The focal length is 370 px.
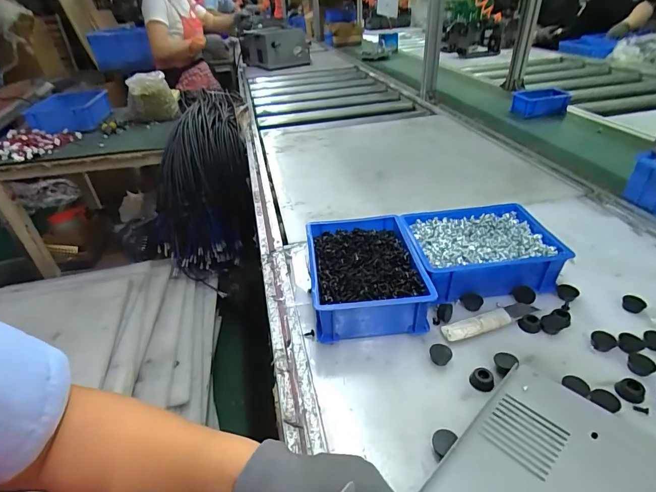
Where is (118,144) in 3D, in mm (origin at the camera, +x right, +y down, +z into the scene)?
(-653, -314, 1145)

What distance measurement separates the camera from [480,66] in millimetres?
1968

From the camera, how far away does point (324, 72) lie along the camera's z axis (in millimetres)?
1898

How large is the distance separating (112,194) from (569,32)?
8.876ft

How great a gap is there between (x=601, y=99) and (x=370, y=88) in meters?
0.853

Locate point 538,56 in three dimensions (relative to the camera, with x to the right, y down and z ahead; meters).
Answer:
(0.982, -0.886, 1.766)

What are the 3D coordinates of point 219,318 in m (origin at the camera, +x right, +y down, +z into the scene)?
(-0.363, 0.240, 1.232)

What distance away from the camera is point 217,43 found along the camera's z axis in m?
1.717

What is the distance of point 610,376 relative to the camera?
40.4 centimetres

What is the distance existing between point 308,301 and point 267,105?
117.2cm

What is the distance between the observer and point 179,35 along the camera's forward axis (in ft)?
5.109

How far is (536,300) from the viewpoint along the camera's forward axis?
1.624 feet

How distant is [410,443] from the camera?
361mm

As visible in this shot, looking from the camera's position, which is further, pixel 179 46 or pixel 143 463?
pixel 179 46

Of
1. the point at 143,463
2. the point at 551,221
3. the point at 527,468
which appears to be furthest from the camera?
the point at 551,221

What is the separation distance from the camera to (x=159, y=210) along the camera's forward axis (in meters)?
1.131

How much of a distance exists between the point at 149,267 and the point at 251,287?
0.342m

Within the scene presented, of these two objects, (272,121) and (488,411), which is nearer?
(488,411)

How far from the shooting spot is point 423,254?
20.53 inches

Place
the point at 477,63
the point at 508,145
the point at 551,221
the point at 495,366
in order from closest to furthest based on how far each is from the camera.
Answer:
the point at 495,366 < the point at 551,221 < the point at 508,145 < the point at 477,63

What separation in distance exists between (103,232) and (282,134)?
2.811 feet

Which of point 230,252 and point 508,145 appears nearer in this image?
point 508,145

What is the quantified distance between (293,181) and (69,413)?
630 millimetres
